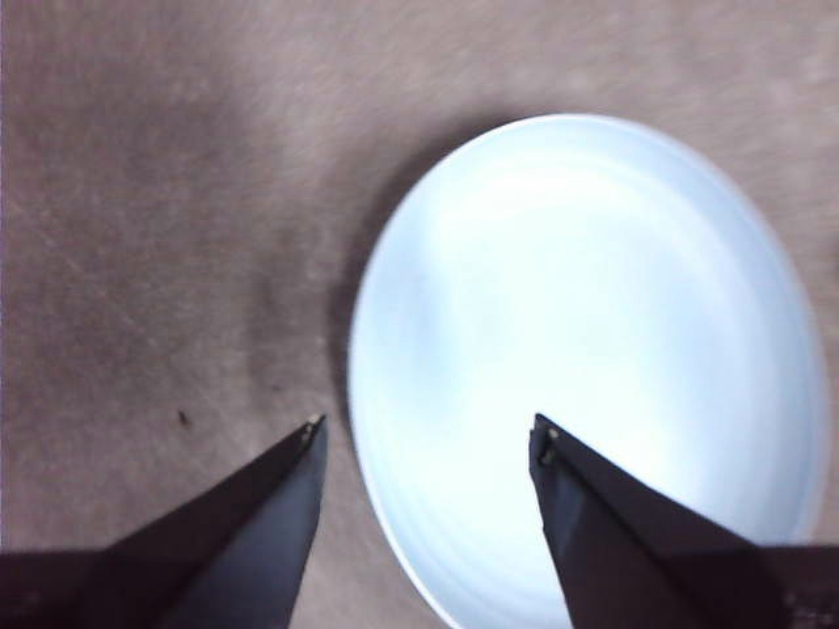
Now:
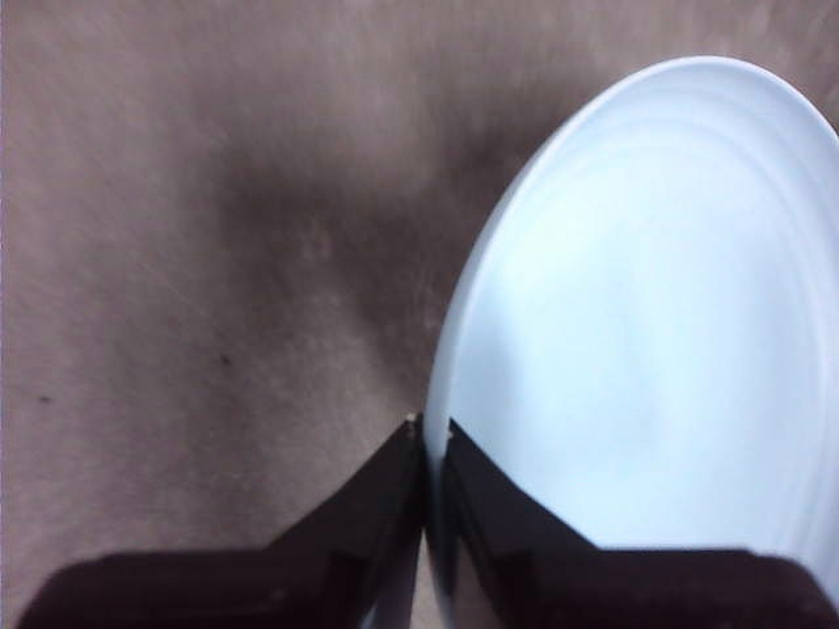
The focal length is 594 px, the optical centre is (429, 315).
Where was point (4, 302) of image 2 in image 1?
out of view
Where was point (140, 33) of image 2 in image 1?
out of view
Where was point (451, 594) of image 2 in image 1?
on the gripper
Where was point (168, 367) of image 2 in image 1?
[82, 409]
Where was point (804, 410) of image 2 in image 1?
out of view
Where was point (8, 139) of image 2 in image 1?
out of view
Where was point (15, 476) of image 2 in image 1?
out of view
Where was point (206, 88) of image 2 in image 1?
out of view
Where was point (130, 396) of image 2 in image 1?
[18, 450]
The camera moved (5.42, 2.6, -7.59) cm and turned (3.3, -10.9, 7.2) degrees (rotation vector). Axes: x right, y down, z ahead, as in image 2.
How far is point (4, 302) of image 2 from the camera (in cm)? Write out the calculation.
Same point in image 1: out of view, so can't triangulate
Estimated depth ≈ 26.5 cm
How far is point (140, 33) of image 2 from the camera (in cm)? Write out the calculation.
Same point in image 1: out of view, so can't triangulate
Estimated depth ≈ 30.5 cm
